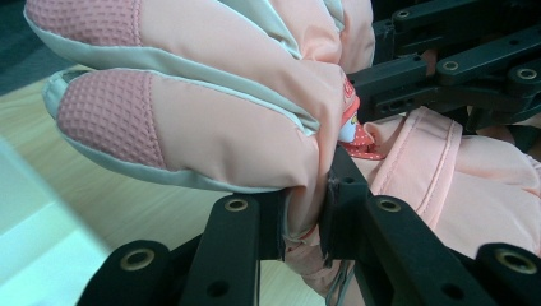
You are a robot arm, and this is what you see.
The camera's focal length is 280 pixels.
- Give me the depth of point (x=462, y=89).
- 10.2 cm
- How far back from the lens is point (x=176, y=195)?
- 34.4 cm
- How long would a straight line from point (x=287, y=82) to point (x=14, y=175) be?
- 38.9 cm
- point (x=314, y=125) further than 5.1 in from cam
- No
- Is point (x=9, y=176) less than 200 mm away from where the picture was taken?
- No
